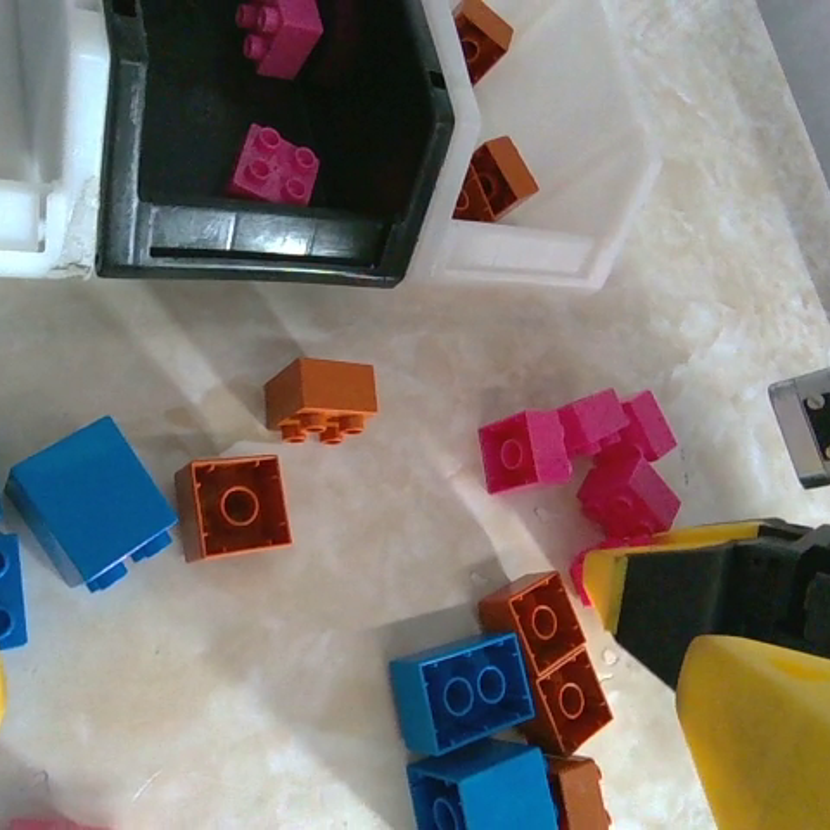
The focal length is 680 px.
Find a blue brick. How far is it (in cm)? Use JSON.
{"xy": [462, 690], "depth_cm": 25.0}
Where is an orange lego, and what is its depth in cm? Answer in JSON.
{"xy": [324, 398], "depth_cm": 24.1}
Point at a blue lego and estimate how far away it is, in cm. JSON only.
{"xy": [90, 502], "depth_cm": 19.4}
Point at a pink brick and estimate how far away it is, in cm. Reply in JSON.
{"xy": [286, 26], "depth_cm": 27.9}
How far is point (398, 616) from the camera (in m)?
0.268
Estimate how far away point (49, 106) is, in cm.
20.8
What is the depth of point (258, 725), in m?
0.230
